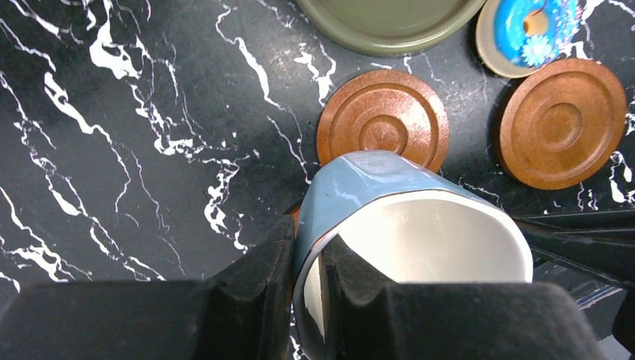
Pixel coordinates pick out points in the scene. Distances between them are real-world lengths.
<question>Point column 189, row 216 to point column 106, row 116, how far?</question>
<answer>10.4 cm</answer>
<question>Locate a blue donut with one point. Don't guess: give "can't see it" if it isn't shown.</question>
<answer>column 532, row 34</answer>
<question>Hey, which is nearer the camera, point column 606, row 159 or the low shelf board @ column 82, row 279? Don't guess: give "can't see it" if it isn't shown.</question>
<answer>can't see it</answer>
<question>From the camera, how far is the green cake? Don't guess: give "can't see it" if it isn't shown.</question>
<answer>can't see it</answer>
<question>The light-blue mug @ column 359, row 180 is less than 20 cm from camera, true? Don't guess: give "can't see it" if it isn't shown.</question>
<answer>yes</answer>
